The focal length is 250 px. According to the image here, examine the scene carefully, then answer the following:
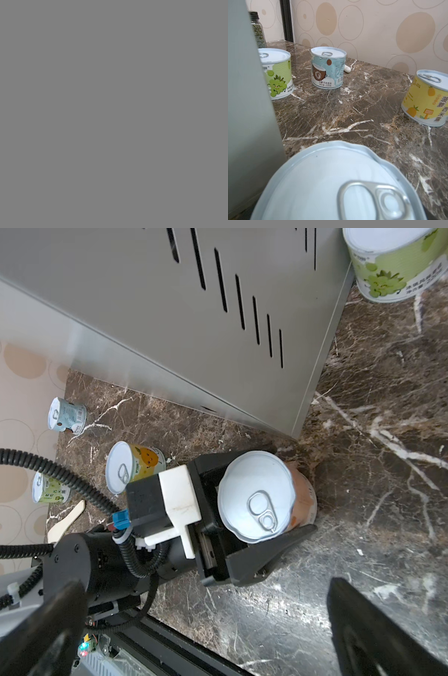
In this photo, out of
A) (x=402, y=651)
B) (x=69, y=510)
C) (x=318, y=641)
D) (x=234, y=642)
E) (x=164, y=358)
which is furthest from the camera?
(x=69, y=510)

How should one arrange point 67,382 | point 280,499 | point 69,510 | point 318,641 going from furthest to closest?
point 67,382, point 69,510, point 318,641, point 280,499

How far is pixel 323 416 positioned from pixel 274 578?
0.164m

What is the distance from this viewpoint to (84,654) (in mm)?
425

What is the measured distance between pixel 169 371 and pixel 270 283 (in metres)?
0.099

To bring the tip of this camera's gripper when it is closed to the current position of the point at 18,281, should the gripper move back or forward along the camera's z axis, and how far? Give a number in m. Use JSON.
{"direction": "back", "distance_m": 0.018}

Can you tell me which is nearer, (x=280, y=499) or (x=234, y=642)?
(x=280, y=499)

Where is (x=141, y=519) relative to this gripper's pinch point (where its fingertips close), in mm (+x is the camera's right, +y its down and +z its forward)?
(-45, -10, 61)

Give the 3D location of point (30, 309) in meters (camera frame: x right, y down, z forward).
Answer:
(-0.077, -0.053, 0.094)

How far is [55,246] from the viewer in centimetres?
8.1

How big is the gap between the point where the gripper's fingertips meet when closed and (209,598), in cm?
24.9

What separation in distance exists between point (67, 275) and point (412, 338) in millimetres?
262

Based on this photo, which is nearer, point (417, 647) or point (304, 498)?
point (417, 647)

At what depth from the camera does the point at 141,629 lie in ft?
1.227

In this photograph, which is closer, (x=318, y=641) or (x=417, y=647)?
(x=417, y=647)

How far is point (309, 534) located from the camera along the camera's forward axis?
0.213m

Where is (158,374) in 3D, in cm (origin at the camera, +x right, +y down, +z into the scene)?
(-3.9, -4.3, 14.5)

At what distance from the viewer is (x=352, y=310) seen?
0.858ft

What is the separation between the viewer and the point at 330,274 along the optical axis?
22.8 centimetres

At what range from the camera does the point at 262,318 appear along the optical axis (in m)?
0.176

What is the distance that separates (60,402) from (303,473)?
1.870ft

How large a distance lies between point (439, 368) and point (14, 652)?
294 mm

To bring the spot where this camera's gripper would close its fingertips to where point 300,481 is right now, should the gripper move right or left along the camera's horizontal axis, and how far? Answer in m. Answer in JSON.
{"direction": "right", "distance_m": 0.074}

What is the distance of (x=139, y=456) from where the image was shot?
1.186 feet

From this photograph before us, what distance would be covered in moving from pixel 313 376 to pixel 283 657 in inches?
10.25

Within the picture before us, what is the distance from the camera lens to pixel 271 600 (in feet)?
0.874

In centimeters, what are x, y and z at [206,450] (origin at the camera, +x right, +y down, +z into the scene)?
(-2.6, -0.2, 35.0)
